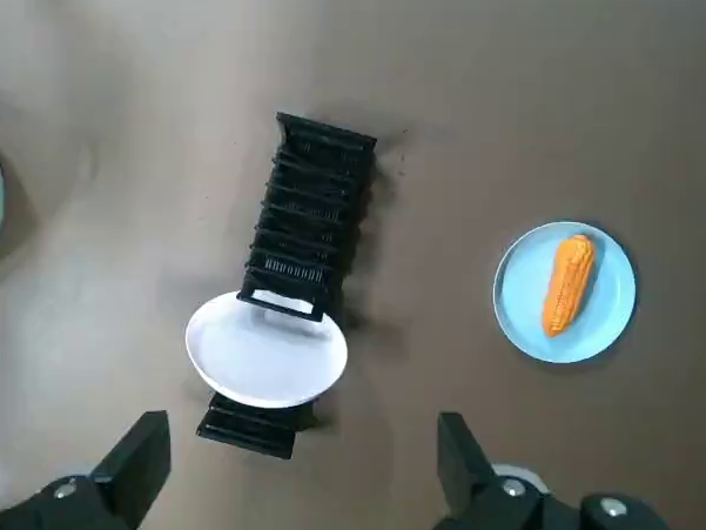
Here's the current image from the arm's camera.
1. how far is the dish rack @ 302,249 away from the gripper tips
42.7 cm
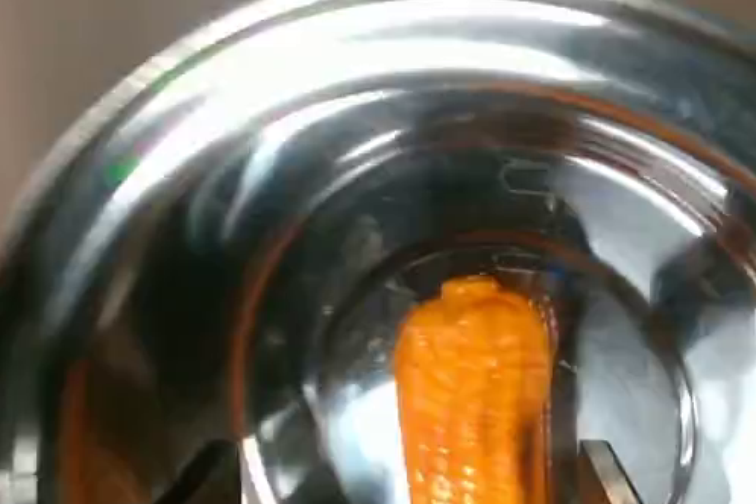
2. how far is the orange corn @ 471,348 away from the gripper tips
3.4 cm
